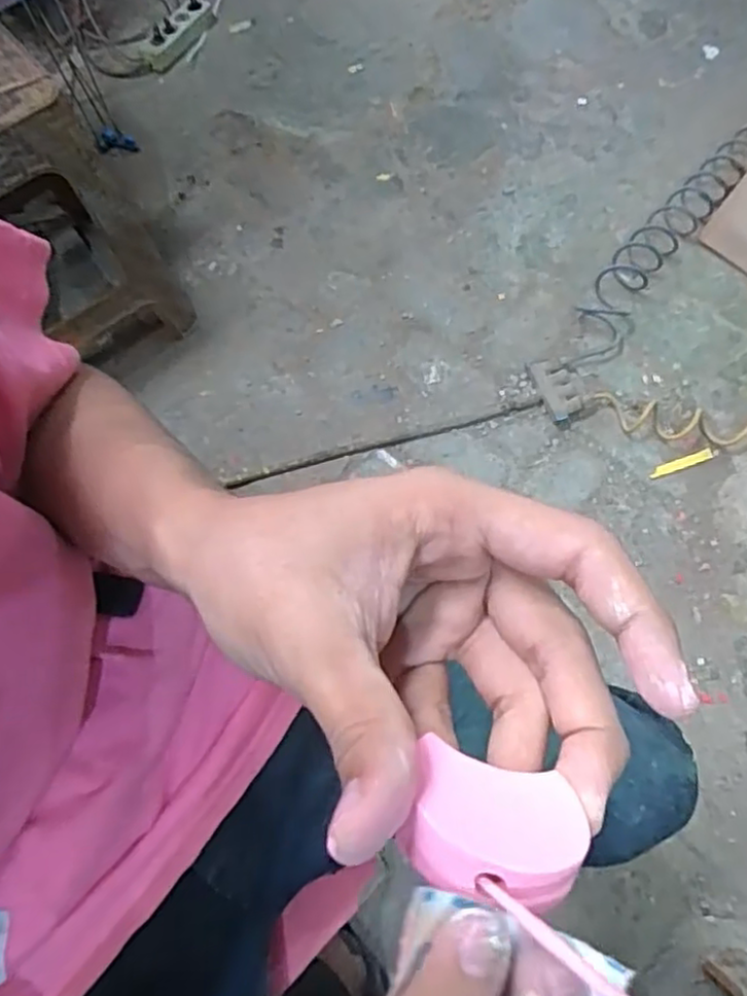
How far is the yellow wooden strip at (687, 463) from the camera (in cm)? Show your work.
Edges: (649, 476), (715, 451)
True span: about 11.9 cm
Span in the image = sqrt((715 - 649)^2 + (476 - 451)^2) = 71 px
Focal length: about 690 px
Distance = focal length * true span / span in the image = 690 * 11.9 / 71 = 115.6 cm
